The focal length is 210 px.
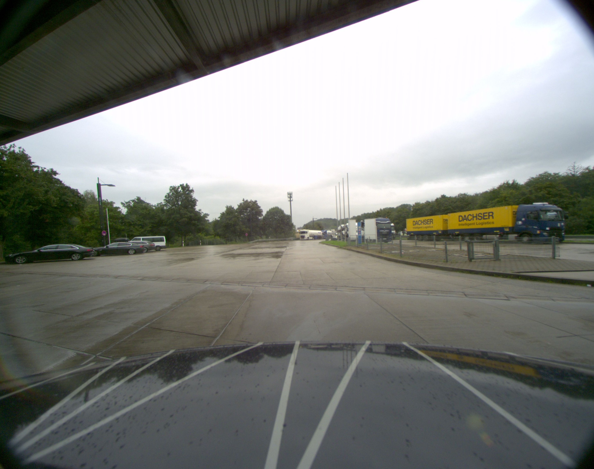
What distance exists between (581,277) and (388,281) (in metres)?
5.39

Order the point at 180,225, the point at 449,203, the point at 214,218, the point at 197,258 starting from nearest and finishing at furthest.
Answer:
the point at 197,258
the point at 180,225
the point at 449,203
the point at 214,218

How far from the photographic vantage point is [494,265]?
833cm

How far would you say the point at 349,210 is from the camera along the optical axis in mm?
29048

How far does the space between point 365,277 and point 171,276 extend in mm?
8111

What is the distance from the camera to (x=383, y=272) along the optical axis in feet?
28.6

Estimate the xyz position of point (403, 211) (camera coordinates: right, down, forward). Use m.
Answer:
(32.78, -7.82, 64.72)

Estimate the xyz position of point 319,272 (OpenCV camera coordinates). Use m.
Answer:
(0.95, 1.55, 9.10)

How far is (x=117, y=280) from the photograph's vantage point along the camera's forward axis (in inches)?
339

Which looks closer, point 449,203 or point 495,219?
point 495,219

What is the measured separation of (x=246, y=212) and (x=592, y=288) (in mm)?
57897

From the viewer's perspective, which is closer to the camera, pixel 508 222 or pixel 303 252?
pixel 303 252

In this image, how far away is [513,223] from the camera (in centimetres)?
2157

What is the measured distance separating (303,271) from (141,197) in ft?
290

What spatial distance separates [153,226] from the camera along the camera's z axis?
137 ft

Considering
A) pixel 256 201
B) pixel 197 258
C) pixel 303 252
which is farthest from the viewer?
pixel 256 201

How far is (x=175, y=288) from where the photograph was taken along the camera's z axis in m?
7.09

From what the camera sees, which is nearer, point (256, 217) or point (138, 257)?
point (138, 257)

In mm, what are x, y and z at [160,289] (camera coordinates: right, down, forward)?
(-4621, 1760, 7006)

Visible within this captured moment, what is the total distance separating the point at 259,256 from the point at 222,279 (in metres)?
8.40

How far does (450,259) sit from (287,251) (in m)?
13.4

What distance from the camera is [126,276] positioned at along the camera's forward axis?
939cm

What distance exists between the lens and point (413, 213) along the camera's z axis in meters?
58.0
